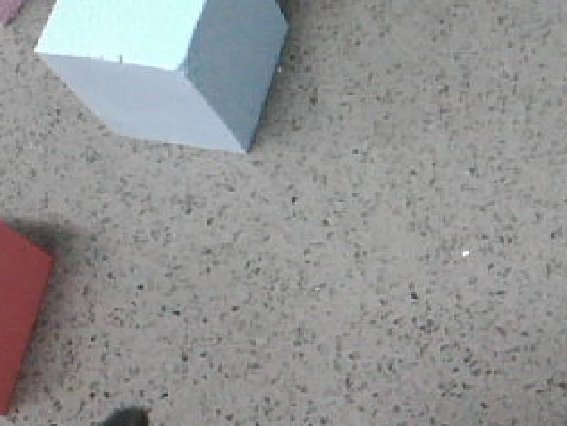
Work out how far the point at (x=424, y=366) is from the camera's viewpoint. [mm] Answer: ~291 millimeters
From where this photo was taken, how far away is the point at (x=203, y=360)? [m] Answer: ~0.317 meters
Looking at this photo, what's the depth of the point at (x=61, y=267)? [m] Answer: ~0.350 meters
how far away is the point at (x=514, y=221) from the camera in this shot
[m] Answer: ~0.302 meters
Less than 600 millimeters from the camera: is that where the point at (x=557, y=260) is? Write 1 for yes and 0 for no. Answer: 1
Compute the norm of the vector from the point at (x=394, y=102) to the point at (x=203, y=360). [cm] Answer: ~12.0 centimeters
